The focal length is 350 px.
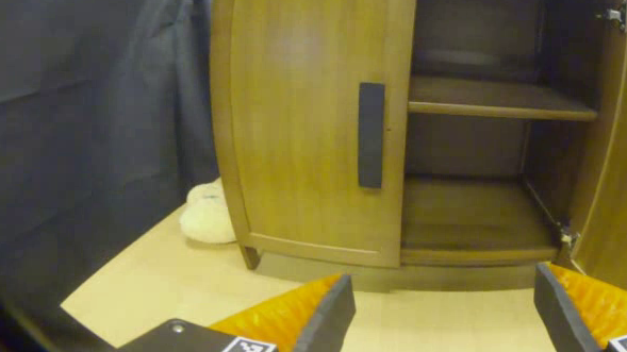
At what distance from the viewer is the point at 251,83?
0.45 m

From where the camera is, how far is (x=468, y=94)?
18.38 inches

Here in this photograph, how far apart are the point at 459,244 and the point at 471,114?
0.27m

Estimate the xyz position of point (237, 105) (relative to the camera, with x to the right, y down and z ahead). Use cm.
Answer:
(-11.2, -10.6, 47.2)

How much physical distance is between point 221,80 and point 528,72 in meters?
0.69

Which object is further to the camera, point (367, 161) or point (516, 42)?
point (516, 42)

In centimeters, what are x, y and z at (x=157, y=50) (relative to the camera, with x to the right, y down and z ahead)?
(-61.8, -45.8, 109.8)

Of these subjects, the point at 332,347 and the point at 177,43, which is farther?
the point at 177,43

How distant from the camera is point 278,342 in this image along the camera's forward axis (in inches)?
4.19

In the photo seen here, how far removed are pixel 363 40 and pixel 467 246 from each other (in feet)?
1.37

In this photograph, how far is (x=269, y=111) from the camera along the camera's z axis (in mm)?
459

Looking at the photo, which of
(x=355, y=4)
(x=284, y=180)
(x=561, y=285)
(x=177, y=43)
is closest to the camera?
(x=561, y=285)

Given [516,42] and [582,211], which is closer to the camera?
[582,211]

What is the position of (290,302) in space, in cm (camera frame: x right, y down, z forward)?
(-1.4, 5.9, 13.3)

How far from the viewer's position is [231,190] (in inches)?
21.56

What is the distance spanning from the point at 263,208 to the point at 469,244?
1.149ft

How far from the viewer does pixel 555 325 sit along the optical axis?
0.318ft

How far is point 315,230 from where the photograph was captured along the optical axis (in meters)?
0.54

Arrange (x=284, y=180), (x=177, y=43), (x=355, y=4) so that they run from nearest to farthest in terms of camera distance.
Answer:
(x=355, y=4)
(x=284, y=180)
(x=177, y=43)

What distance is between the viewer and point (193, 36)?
1191 mm

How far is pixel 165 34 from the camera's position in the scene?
110.9 cm

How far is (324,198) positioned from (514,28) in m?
0.62

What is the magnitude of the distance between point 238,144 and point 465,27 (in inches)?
22.91
